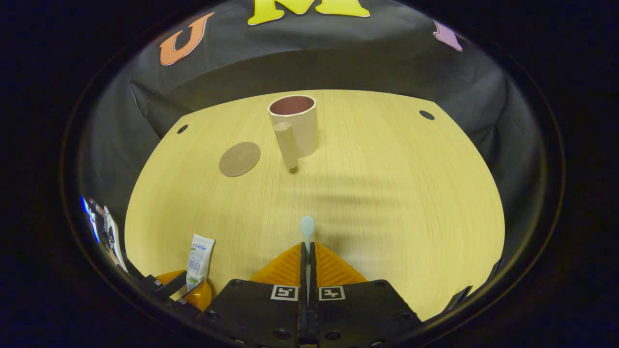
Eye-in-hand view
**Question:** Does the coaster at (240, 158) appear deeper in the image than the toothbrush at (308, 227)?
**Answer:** Yes.

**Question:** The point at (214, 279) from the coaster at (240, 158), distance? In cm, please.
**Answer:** 25.4

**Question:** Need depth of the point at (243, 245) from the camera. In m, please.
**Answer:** 0.202

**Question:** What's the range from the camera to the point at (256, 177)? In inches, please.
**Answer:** 10.4

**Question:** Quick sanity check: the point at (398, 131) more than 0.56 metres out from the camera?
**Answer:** No.

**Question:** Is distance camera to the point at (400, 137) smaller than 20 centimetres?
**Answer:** No.

